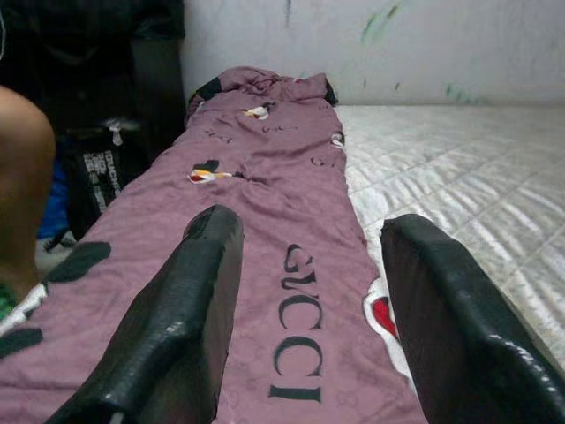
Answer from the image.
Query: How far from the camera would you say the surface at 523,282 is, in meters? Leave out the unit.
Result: 0.434
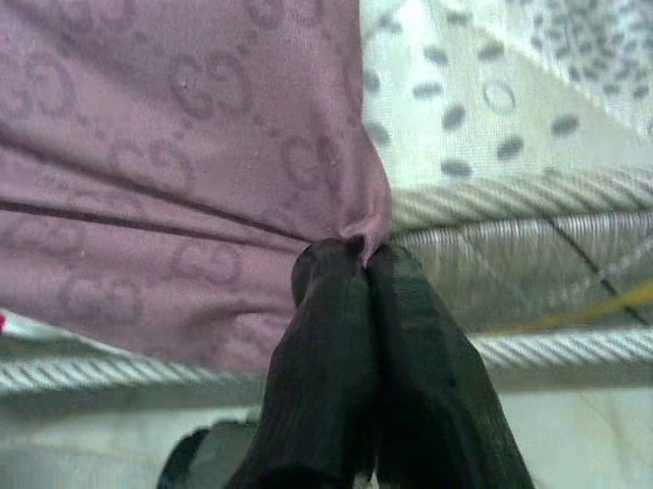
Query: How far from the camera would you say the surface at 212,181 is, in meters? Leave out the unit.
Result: 0.112
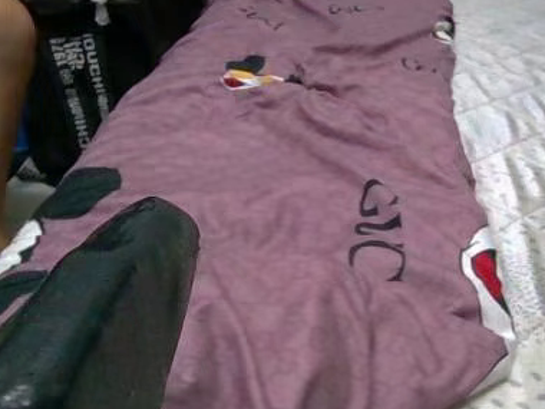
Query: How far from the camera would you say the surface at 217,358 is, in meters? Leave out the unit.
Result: 0.305
